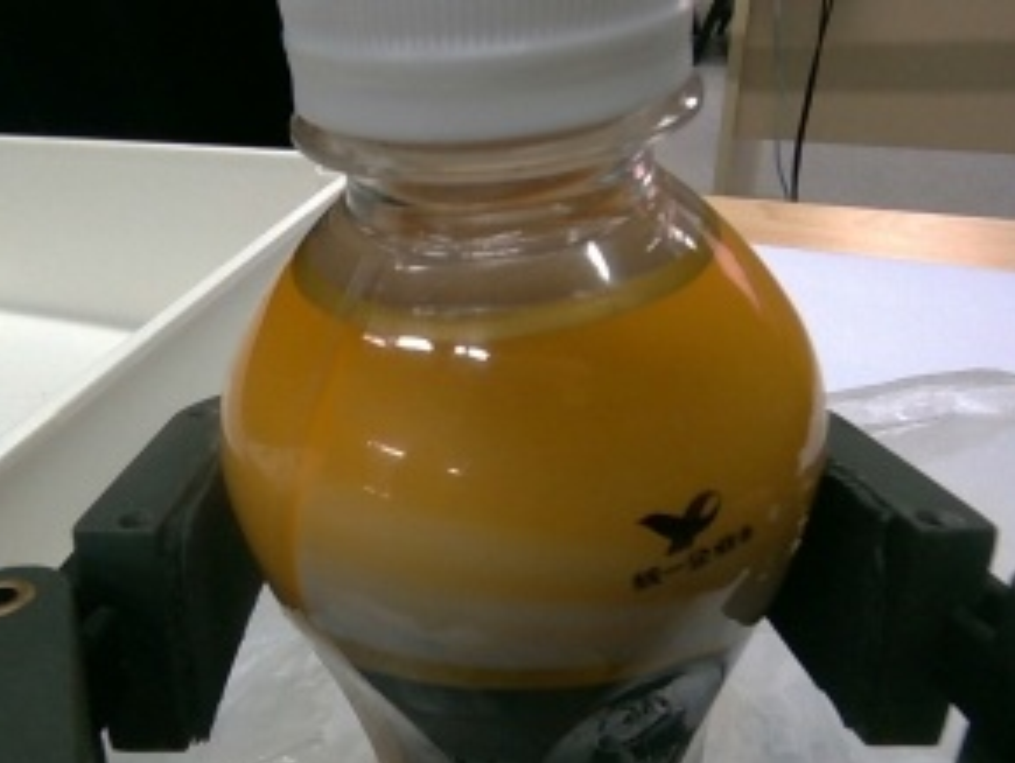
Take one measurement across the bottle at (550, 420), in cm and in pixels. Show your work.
True size ≈ 5.9 cm
Endpoints: (225, 420), (824, 420)
Size in pixels = 824 − 225 = 599 px
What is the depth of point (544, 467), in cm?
6.0
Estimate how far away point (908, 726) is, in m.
0.076
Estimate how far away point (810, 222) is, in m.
0.398
